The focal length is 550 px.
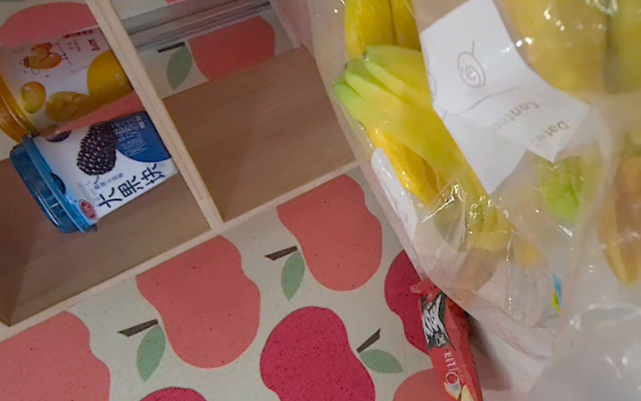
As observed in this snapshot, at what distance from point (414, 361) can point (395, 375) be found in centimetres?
3.5

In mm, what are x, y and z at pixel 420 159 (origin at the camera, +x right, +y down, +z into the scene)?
(73, -28, 398)

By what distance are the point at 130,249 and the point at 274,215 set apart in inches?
9.91

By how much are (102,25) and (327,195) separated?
18.77 inches

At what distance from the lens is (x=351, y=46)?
0.413m

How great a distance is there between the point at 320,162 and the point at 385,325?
0.278 m

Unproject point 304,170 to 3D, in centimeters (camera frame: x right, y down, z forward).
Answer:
(-1.1, -3.3, 72.9)

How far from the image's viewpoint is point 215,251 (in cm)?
88.7

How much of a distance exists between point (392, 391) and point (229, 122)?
1.391ft

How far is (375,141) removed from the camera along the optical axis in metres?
0.410

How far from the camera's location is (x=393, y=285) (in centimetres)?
88.1

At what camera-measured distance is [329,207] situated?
914 mm

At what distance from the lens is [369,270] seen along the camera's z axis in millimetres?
887

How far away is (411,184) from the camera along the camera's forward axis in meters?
0.383

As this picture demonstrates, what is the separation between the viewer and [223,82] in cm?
81.4

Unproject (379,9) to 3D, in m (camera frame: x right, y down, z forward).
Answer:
(0.042, -0.117, 0.383)

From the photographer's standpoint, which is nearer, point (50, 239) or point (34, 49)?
point (34, 49)

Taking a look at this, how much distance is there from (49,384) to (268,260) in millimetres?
301

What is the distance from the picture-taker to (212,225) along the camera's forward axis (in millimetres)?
696
